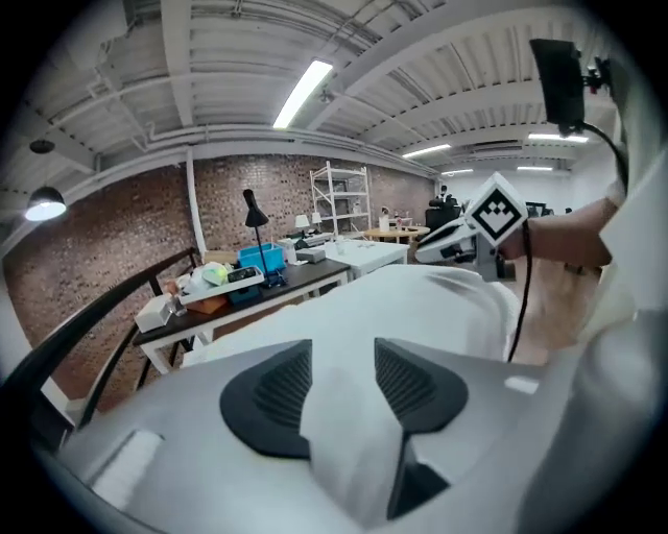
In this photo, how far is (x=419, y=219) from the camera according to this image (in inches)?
219.41

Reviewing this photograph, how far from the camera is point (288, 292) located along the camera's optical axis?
29.53 inches

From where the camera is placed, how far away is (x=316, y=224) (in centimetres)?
306.4

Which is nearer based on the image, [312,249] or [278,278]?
[278,278]

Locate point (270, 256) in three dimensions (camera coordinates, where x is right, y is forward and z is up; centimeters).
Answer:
(-45.1, 100.0, 4.6)

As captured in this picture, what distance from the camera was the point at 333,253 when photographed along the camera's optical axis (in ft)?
3.915

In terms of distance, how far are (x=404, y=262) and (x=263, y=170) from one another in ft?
8.980

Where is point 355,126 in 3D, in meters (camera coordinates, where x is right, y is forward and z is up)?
(0.355, 2.767, 2.938)

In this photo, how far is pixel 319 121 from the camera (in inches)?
78.59

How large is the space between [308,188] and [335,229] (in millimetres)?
1091

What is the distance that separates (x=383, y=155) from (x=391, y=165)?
0.693m

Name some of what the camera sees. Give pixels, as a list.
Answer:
- white beamed ceiling (208, 63)
- long tube lamp (304, 92)

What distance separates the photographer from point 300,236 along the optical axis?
2.397m

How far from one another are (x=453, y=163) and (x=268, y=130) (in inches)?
233.90

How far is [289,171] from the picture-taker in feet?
8.774

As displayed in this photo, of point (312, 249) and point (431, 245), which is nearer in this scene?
point (431, 245)

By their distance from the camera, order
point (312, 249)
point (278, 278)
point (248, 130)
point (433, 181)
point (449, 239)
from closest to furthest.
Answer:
point (449, 239) < point (278, 278) < point (312, 249) < point (248, 130) < point (433, 181)

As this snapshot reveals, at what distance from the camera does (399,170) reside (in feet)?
14.777
